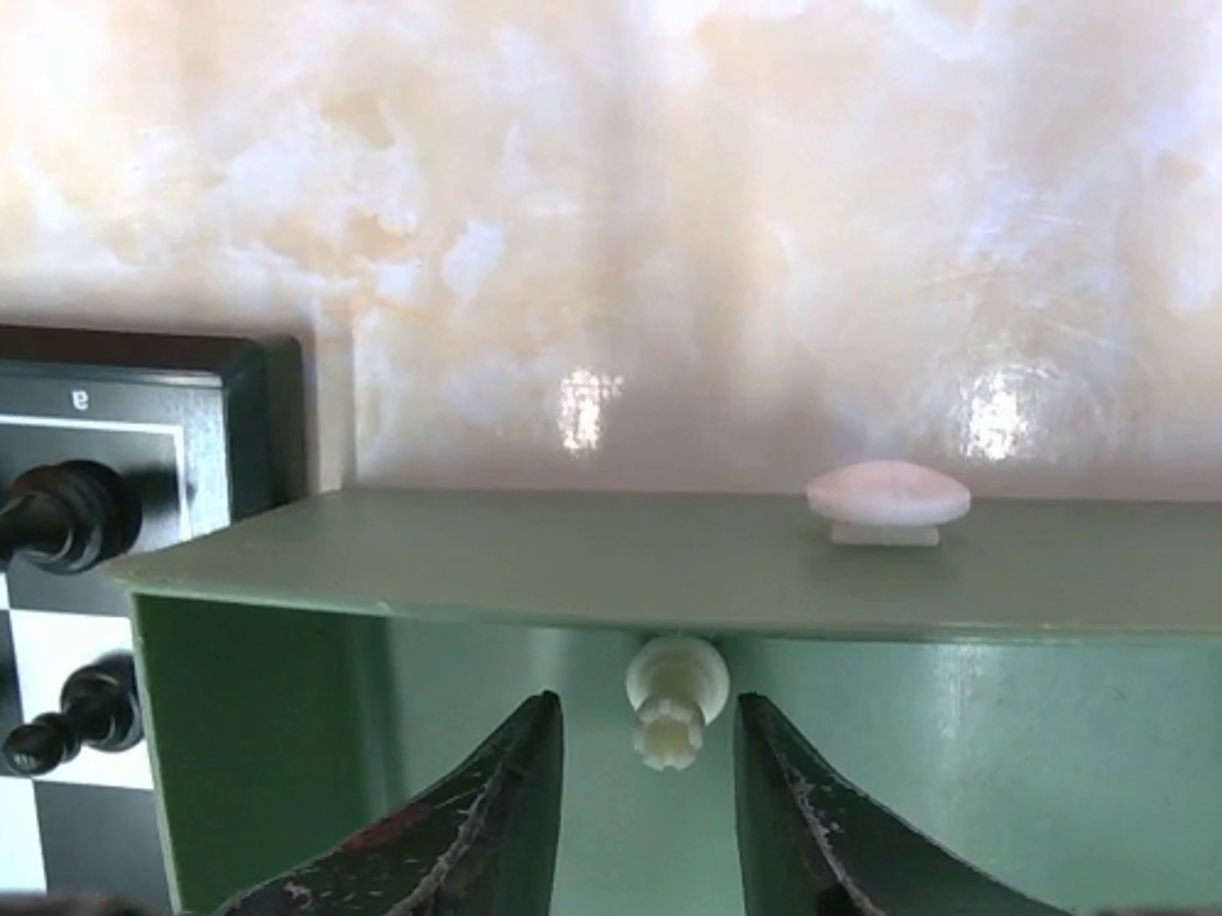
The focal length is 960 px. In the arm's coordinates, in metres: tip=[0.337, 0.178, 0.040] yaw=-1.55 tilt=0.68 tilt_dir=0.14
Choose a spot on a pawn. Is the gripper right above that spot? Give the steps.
Pawn: at (99, 701)
Where the gripper would land: (649, 716)
Gap right in the picture ≈ -0.091 m
Gap up in the picture ≈ -0.001 m
Picture right, in the arm's axes = (cos(yaw), sin(yaw)) = (cos(-1.55), sin(-1.55)) = (0.021, -1.000)
Picture up, in the arm's axes = (-sin(yaw), cos(yaw)) = (1.000, 0.021)
Move = gap right × picture right + gap up × picture up = -0.091 × (0.021, -1.000) + (-0.001) × (1.000, 0.021) = (-0.003, 0.091) m
Target = tip + move = (0.337, 0.178) + (-0.003, 0.091) = (0.334, 0.269) m
Length of the move = √((-0.003)² + 0.091²) = 0.091 m
Lined up (within 0.02 m)? 0.091 ≥ 0.02, so no
